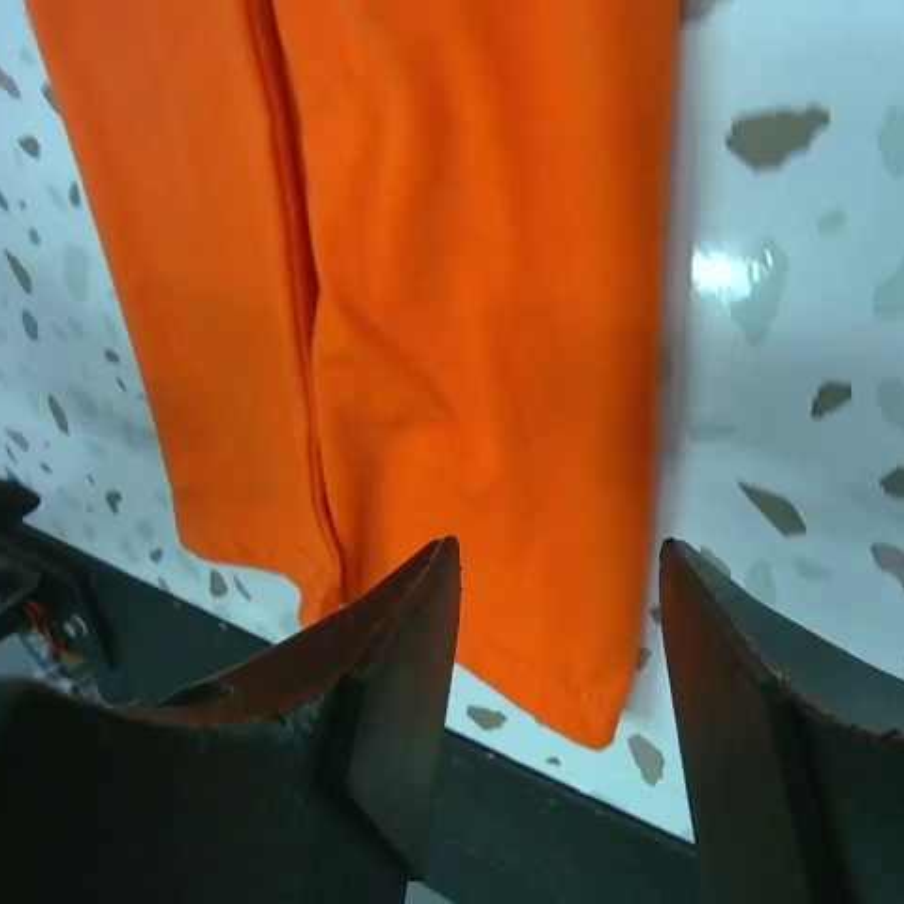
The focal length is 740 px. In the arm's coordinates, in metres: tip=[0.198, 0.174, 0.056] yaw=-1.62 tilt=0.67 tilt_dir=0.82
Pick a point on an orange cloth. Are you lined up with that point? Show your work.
Orange cloth: pixel (484, 140)
Going straight down, the gripper lands at: (648, 472)
Error right in the picture ≈ -0.042 m
Error up in the picture ≈ 0.074 m
Picture right, in the arm's axes = (cos(yaw), sin(yaw)) = (cos(-1.62), sin(-1.62)) = (-0.049, -0.999)
Picture up, in the arm's axes = (-sin(yaw), cos(yaw)) = (0.999, -0.049)
Move = error right × picture right + error up × picture up = -0.042 × (-0.049, -0.999) + 0.074 × (0.999, -0.049) = (0.076, 0.038) m
Target = tip + move = (0.198, 0.174) + (0.076, 0.038) = (0.274, 0.212) m
Length of the move = √(0.076² + 0.038²) = 0.085 m
Lined up (within 0.02 m)? 0.085 ≥ 0.02, so no
